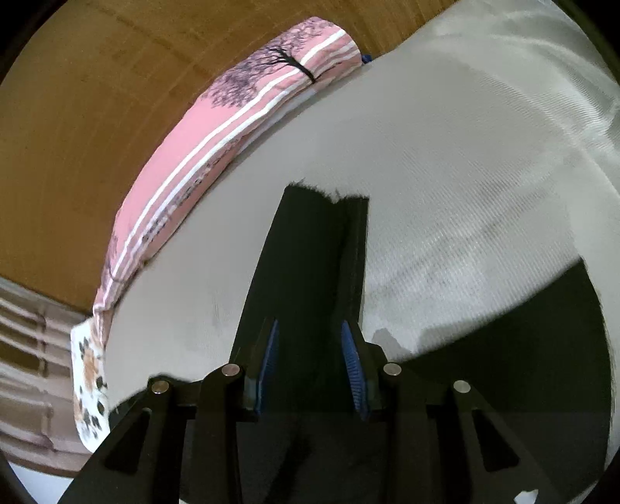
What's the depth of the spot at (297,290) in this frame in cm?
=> 16.7
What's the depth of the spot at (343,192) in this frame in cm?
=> 20.7
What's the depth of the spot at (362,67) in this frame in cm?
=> 25.3
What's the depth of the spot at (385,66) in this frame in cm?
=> 23.1
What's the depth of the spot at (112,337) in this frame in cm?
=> 53.7
